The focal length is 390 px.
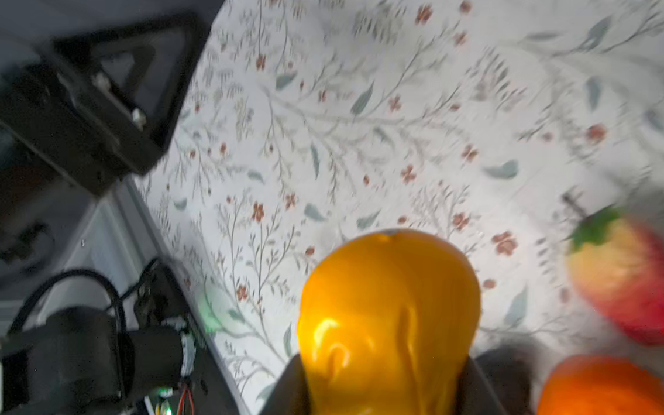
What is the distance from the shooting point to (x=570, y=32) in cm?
25.1

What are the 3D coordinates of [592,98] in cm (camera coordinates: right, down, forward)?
(17.8, -6.9, 24.1)

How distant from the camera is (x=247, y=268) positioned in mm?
434

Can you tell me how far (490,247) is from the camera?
0.279 m

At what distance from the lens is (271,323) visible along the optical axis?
0.407 m

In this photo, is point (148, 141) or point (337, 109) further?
point (337, 109)

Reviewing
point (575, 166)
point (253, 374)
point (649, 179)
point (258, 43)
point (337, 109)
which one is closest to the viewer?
point (649, 179)

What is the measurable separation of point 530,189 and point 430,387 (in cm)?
22.4

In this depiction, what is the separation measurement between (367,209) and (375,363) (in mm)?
271

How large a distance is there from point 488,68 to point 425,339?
264mm

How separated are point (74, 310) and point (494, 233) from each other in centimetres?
35.9

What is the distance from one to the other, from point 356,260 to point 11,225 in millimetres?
200

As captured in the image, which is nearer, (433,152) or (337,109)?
(433,152)

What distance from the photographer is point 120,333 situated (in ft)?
1.390

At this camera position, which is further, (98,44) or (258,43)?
(258,43)

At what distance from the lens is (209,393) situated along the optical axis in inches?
17.22

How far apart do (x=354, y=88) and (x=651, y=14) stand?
0.790 feet

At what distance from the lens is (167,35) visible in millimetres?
213

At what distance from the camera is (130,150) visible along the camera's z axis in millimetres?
200

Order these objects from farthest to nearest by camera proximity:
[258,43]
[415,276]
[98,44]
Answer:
[258,43] → [98,44] → [415,276]

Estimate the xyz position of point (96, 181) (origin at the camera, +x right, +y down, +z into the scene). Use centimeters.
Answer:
(-11.1, -1.4, 20.8)

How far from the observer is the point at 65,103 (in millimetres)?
193

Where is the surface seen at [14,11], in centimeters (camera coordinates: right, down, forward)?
(-35.1, -20.8, 47.0)
